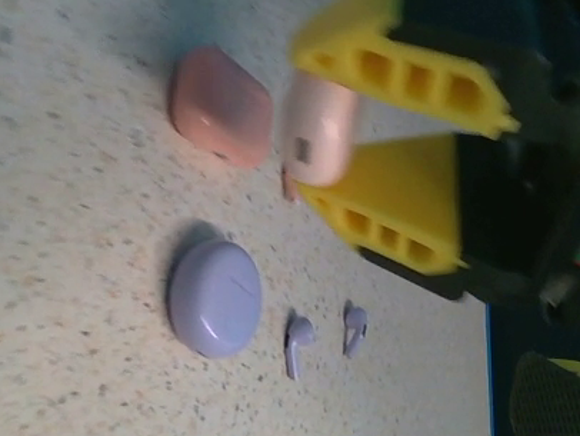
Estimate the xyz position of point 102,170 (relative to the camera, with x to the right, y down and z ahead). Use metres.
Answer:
(-0.069, -0.017, 0.199)

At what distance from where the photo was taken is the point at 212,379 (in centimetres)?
24.9

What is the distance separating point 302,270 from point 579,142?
0.20 metres

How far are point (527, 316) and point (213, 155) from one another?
662 millimetres

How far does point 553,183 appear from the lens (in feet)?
0.53

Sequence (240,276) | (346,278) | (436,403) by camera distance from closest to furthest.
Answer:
(240,276)
(346,278)
(436,403)

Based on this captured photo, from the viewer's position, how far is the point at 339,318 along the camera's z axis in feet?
1.21

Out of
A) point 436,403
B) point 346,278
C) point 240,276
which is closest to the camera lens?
point 240,276

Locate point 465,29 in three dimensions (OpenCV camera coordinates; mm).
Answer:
(40, -44, 130)

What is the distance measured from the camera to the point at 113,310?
201mm

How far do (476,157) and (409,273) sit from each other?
0.163 feet

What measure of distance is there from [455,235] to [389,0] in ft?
0.26

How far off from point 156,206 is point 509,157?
0.443 ft

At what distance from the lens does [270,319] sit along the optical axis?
0.967 ft

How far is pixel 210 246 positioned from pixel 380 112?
27.4 centimetres

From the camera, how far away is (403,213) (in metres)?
0.19

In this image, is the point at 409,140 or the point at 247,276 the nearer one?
the point at 409,140

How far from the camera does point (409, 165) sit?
8.02 inches

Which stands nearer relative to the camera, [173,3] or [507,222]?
[507,222]

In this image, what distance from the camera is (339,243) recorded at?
1.231 feet

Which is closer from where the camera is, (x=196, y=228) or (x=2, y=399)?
(x=2, y=399)

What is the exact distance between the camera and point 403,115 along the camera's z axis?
517mm

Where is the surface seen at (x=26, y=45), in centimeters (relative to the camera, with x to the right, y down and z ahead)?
(-8.7, -5.7, 17.3)
